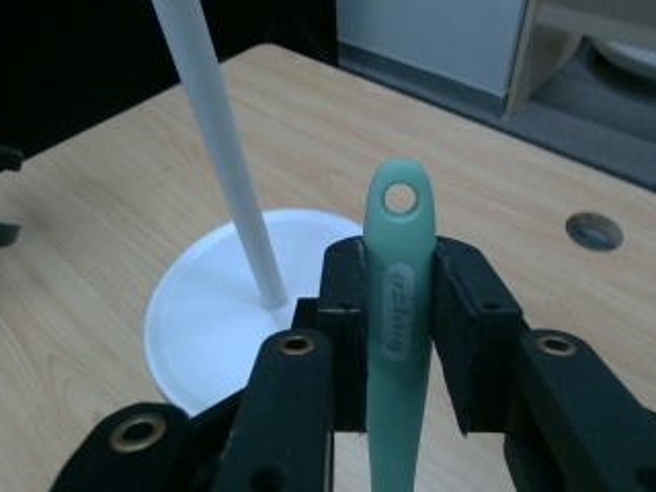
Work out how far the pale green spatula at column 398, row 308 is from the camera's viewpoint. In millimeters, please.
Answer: 104
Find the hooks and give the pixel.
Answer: Not visible
